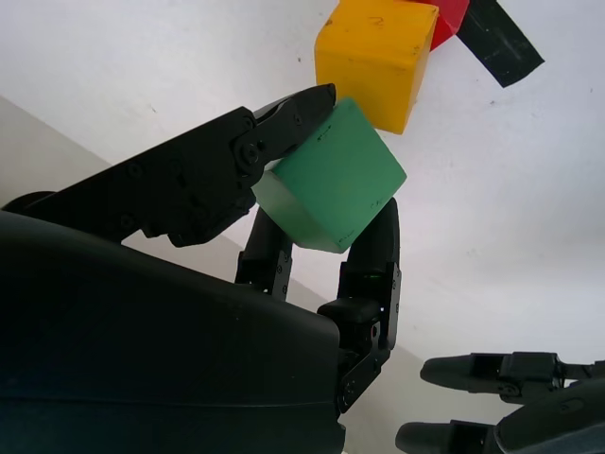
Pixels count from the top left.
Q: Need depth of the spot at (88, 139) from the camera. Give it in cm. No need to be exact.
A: 59
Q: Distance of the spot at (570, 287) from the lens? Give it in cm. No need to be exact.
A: 42
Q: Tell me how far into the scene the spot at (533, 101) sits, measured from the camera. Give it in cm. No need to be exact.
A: 26
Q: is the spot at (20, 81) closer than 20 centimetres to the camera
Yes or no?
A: No.
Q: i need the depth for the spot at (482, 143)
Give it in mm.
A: 303
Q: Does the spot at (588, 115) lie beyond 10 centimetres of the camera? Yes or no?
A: Yes.
